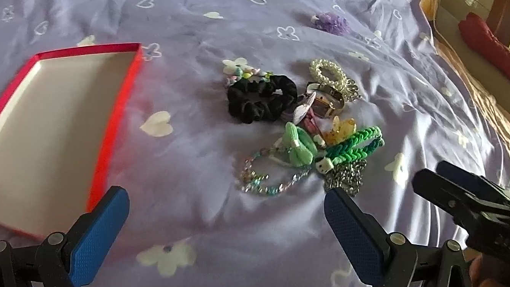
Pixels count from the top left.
- Compute the depth of the shallow red-rimmed cardboard box in camera coordinates. Give it in cm.
= 19.5
- Can you estimate how long the black fabric scrunchie is (cm)?
= 8.1
